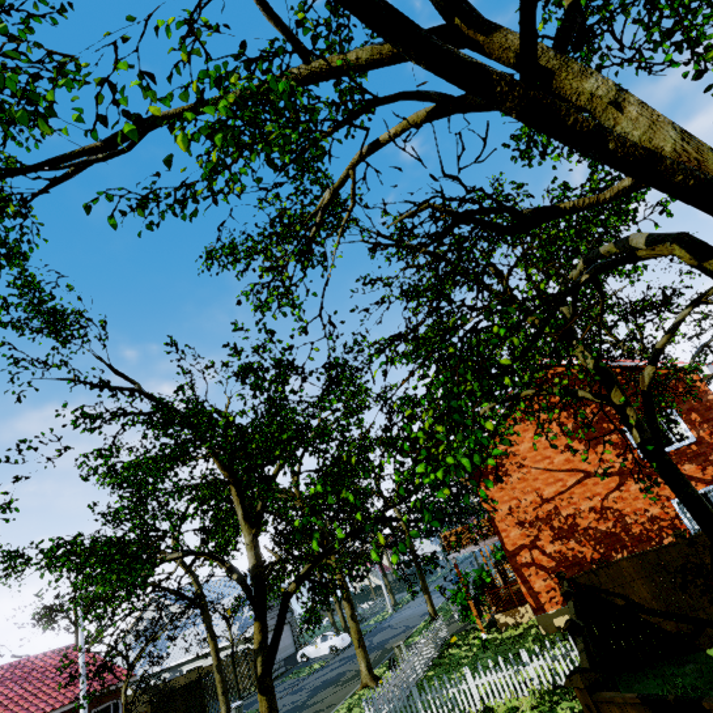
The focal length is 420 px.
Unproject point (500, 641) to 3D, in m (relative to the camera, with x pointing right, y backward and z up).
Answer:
(6.17, -17.84, -12.24)

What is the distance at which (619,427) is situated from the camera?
17.2 meters

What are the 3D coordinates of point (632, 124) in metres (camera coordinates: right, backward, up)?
(2.96, -4.50, 2.48)

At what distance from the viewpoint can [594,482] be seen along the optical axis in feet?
55.6

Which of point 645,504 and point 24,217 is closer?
point 24,217

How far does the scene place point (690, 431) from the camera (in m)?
16.3

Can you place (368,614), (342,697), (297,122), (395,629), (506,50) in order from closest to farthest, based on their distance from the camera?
1. (297,122)
2. (506,50)
3. (342,697)
4. (395,629)
5. (368,614)

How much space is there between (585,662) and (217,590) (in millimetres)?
49773

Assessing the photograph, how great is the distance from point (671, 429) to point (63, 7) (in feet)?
70.5

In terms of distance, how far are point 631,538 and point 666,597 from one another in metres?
5.53

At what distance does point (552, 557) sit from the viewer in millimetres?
16672

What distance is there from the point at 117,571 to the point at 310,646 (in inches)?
1178

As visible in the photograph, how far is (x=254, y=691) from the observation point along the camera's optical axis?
29.1 m

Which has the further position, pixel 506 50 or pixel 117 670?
pixel 117 670

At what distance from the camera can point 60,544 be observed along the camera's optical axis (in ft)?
31.2

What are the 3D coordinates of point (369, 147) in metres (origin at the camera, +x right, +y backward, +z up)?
(0.25, -7.96, 3.96)

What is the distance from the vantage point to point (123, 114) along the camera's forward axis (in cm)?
440

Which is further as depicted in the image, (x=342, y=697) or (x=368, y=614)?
(x=368, y=614)

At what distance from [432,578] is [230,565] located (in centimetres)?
6645

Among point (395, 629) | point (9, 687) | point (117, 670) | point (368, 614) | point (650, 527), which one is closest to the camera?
point (650, 527)

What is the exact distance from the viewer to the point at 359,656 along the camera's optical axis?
20132 millimetres

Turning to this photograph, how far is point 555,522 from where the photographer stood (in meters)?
17.0

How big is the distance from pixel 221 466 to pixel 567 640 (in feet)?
44.8
